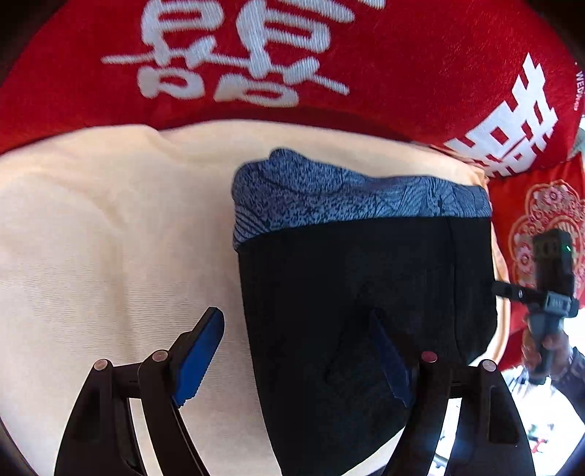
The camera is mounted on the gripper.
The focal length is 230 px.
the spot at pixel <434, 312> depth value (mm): 140
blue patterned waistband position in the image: <347, 197>
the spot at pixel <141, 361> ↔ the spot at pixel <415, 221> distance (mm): 232
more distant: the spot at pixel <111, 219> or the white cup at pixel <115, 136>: not in the image
